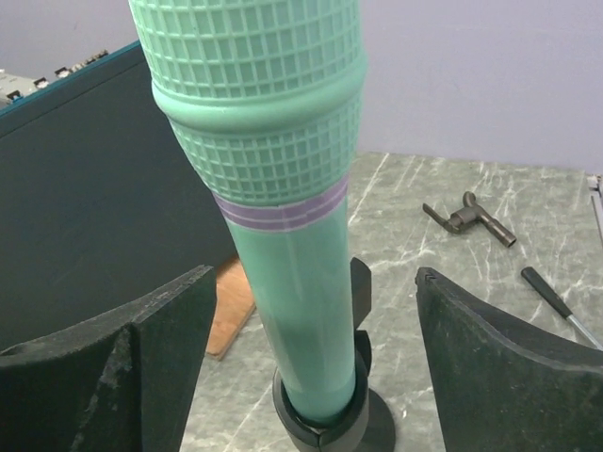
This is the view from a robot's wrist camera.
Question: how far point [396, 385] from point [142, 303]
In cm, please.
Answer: 44.5

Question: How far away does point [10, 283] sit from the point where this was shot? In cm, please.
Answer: 45.2

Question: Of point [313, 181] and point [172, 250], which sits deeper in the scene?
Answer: point [172, 250]

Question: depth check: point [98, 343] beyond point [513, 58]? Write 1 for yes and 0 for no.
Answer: 0

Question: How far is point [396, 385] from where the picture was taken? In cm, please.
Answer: 48.9

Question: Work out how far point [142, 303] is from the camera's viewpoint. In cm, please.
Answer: 11.0

